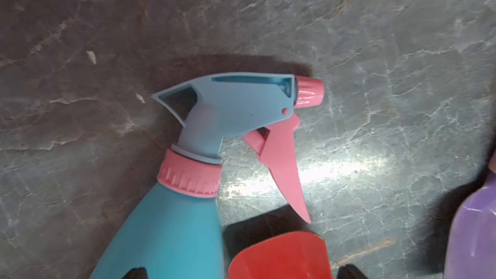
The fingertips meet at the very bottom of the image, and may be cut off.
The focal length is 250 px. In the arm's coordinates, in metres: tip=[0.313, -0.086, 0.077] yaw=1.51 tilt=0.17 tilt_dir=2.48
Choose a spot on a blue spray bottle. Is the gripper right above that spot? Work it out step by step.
Blue spray bottle: pixel (178, 254)
Spot straight below the gripper: (232, 187)
Error right in the image: about -0.027 m
Error up in the image: about -0.003 m
Image right, in the arm's axes = (cos(yaw), sin(yaw)) = (cos(1.51), sin(1.51)) = (0.061, 0.998)
Image up, in the arm's axes = (-sin(yaw), cos(yaw)) = (-0.998, 0.061)
Move = error right * image right + error up * image up = -0.027 * (0.061, 0.998) + (-0.003) * (-0.998, 0.061) = (0.001, -0.027) m
Goal = tip + move = (0.313, -0.086) + (0.001, -0.027) = (0.314, -0.113) m
Length of the move = sqrt(0.001^2 + (-0.027)^2) = 0.027 m
Lined up (within 0.02 m)? 0.027 >= 0.02, so no
